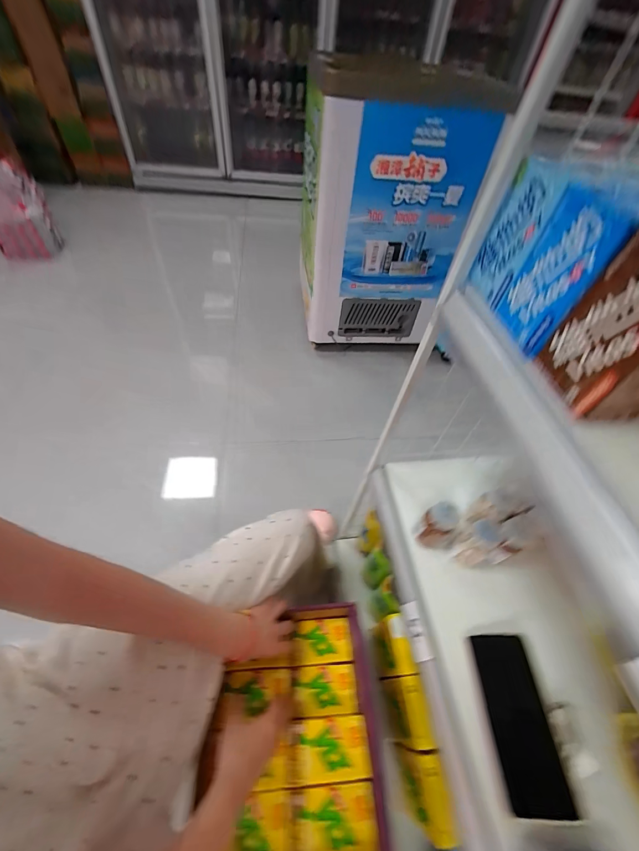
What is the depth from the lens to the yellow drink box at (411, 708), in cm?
59.6
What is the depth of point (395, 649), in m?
0.632
